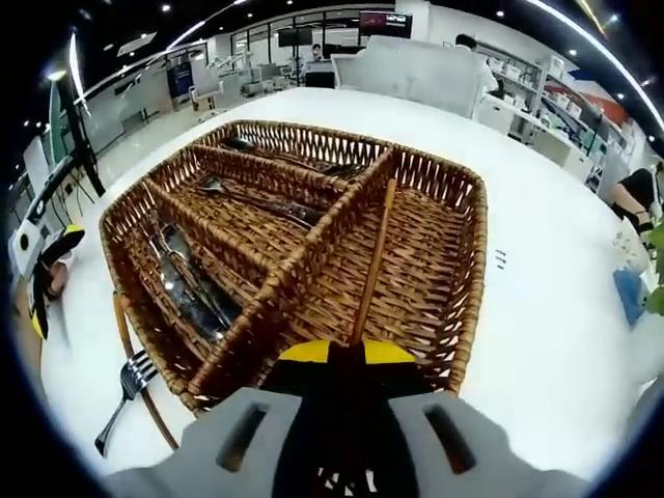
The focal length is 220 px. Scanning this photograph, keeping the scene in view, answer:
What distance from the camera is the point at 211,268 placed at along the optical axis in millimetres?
157

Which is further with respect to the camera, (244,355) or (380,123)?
(380,123)

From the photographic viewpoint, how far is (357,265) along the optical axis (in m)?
0.167

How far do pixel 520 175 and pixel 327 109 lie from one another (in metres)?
0.462

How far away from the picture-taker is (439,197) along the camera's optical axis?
0.216 meters

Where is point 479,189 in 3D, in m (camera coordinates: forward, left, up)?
(0.170, -0.126, 0.049)

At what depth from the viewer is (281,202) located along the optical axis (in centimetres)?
20.5

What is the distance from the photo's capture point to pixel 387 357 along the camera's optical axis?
0.090 m

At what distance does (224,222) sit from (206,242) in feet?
0.154

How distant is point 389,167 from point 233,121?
0.250 metres

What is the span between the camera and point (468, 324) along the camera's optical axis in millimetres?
92

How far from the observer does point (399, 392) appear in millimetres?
64

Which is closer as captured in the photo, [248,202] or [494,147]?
[248,202]

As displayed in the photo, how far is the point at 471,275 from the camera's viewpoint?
116 mm

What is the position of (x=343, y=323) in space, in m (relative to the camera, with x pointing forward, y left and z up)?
(0.138, -0.001, -0.054)

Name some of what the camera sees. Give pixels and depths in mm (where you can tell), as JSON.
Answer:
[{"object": "slim wooden handle", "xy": [374, 259], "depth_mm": 166}, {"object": "worktop", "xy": [540, 239]}, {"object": "fork", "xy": [127, 386]}, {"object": "wicker tray", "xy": [467, 259]}]

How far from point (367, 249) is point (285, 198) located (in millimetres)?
95

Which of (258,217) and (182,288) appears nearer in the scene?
(182,288)
